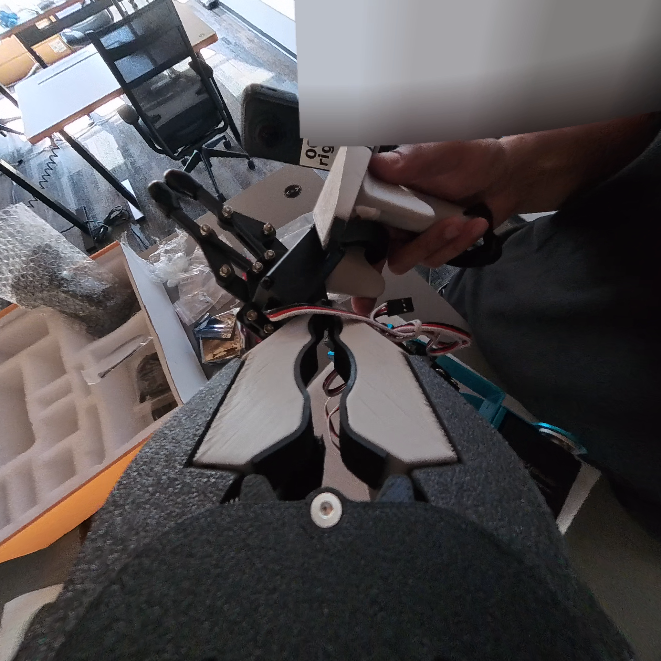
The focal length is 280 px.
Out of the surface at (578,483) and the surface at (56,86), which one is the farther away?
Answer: the surface at (56,86)
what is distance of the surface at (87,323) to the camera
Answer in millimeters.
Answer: 437 mm
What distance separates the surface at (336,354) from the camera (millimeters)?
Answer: 110 mm
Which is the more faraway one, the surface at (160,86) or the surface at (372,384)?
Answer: the surface at (160,86)
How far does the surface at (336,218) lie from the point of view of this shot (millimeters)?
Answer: 113 mm
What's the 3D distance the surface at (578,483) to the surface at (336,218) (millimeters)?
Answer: 394 mm
